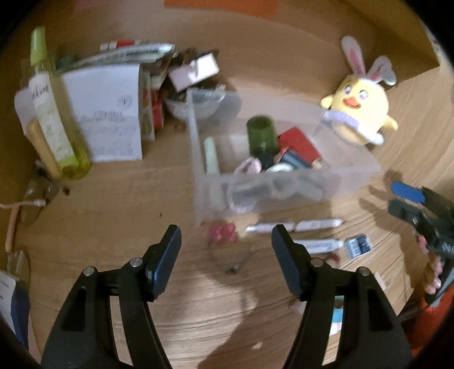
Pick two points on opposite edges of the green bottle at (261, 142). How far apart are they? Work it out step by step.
Real span ≈ 4.0 cm
Edge pixels: (248, 145), (277, 139)
Span in the image = √((277 − 248)² + (145 − 139)²) = 30 px
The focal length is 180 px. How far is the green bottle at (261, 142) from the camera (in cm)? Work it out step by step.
Distance = focal length × real span / span in the image = 180 × 4.0 / 30 = 24.0 cm
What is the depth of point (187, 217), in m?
0.181
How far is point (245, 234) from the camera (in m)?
0.179
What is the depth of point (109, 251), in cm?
14.0
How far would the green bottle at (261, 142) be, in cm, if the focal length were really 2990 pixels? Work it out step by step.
Distance = focal length × real span / span in the image = 2990 × 4.0 / 30 = 398.7 cm
